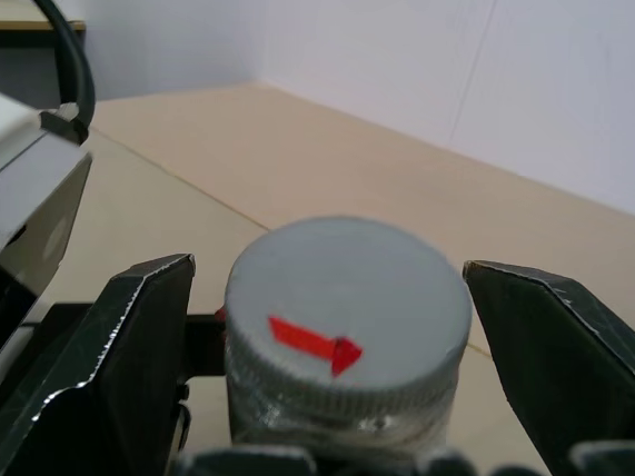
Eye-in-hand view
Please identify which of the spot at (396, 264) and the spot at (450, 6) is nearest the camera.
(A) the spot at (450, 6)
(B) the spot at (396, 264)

B

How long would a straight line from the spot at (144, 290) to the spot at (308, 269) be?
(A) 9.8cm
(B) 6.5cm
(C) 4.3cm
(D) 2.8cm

D

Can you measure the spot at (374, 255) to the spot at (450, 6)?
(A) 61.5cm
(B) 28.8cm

A

